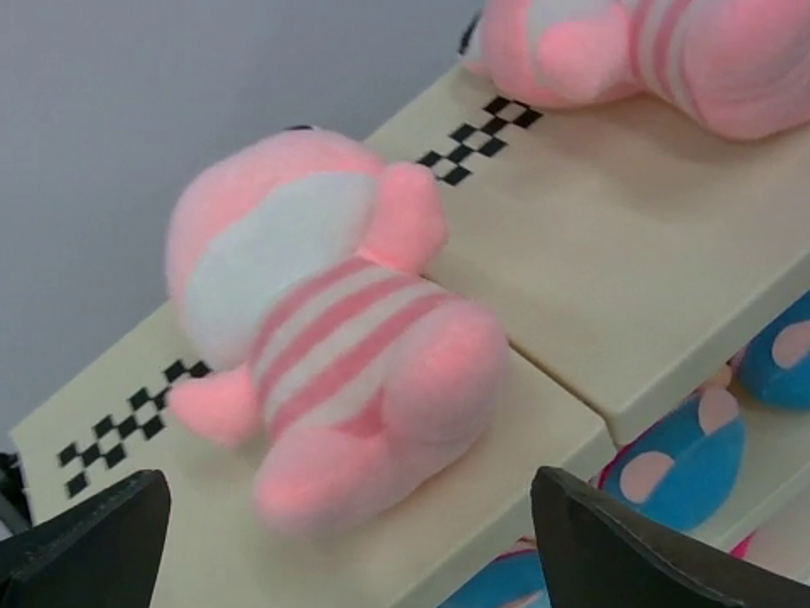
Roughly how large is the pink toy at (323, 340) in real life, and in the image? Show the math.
Physical size ≈ 14.8 cm
Edge pixels: (239, 153), (397, 502)
Size in pixels = √((397 - 239)² + (502 - 153)²) = 383 px
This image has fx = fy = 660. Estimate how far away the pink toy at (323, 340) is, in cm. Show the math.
Distance from the camera = focal length · physical size / size in pixels = 660 · 14.8 / 383 = 25.5 cm
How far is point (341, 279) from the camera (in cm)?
23.8
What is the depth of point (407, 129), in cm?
38.2
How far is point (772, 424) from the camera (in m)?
0.393
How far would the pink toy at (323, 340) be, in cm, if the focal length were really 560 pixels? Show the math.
Distance from the camera = focal length · physical size / size in pixels = 560 · 14.8 / 383 = 21.6 cm
